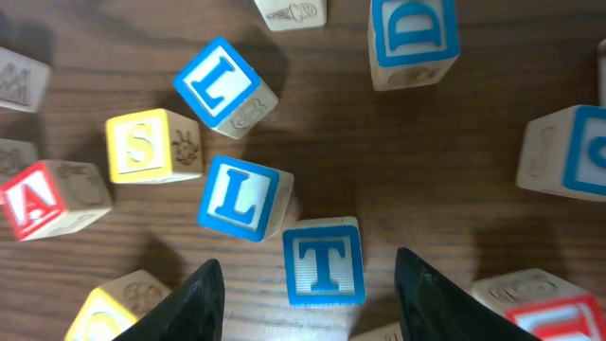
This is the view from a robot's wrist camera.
Q: Going sideways from the right border of the picture to the red-faced block at (55, 195), would the path cross the yellow-framed cube at (154, 146)'s horizontal position?
A: yes
Q: Keeping the red-faced block at (55, 195) visible while masking the yellow-framed cube at (154, 146), from which side of the image should a card slide in: left or right?
A: right
